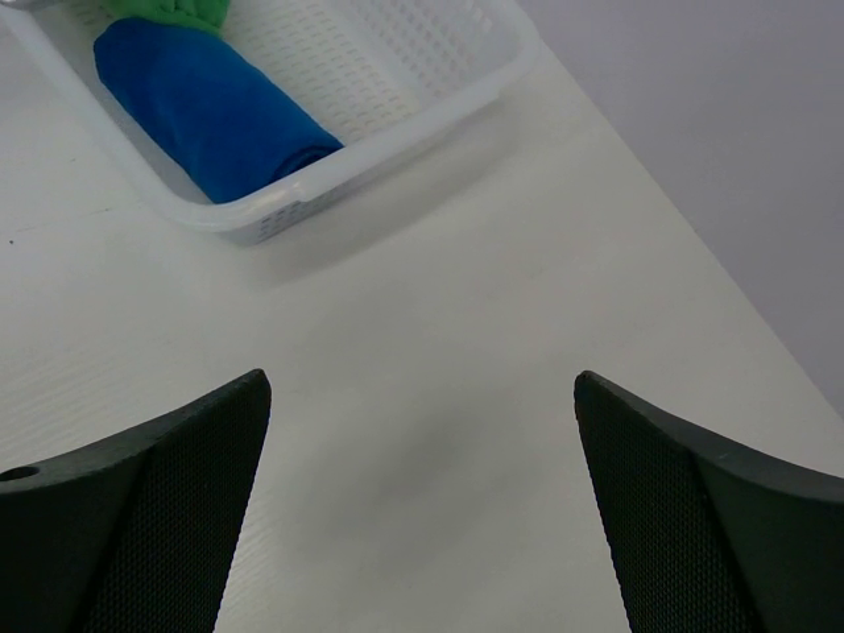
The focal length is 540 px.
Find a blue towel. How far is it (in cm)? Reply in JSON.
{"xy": [205, 112], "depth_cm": 32.3}
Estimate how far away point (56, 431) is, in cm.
30.1
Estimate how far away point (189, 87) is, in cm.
32.7
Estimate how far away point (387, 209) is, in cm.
39.7
